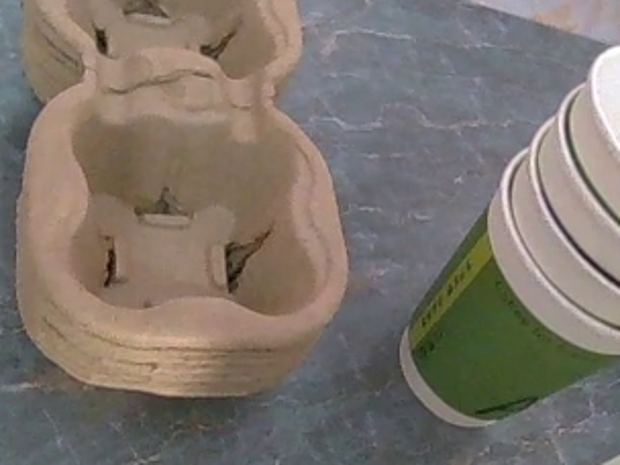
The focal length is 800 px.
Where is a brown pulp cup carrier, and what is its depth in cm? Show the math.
Position in the image: (182, 262)
Opposite edges: (29, 141), (311, 141)
Size in pixels = 311 - 29 = 282 px
True size ≈ 9.9 cm
Distance = focal length * true size / size in pixels = 800 * 9.9 / 282 = 28.1 cm
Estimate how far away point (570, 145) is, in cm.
25.4
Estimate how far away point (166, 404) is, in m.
0.310
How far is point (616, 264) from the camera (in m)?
0.251
